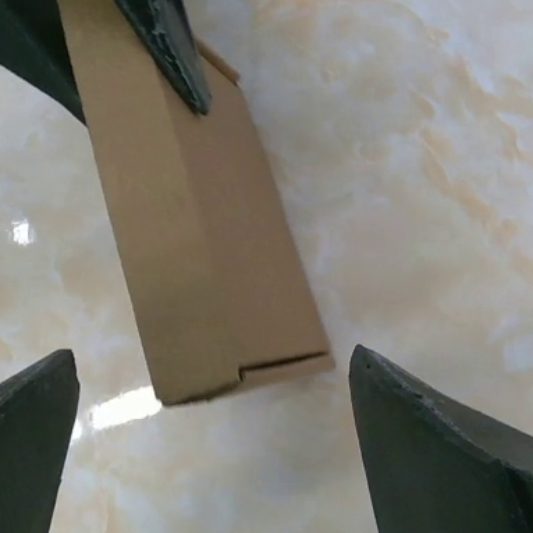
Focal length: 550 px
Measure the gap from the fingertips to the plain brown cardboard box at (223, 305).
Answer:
1.7 cm.
